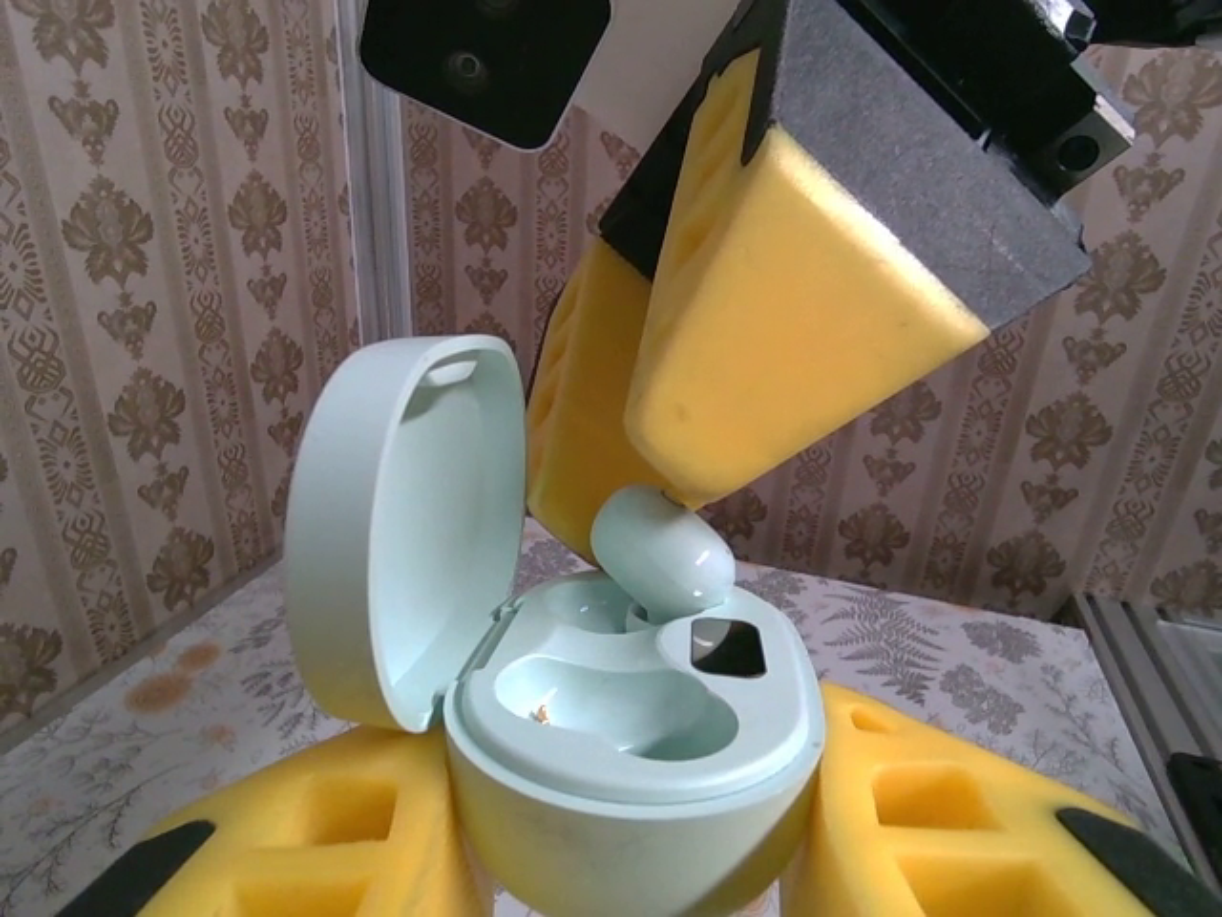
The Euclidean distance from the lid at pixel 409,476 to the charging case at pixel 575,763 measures 4.0 centimetres.
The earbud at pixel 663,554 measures 1.9 centimetres across.
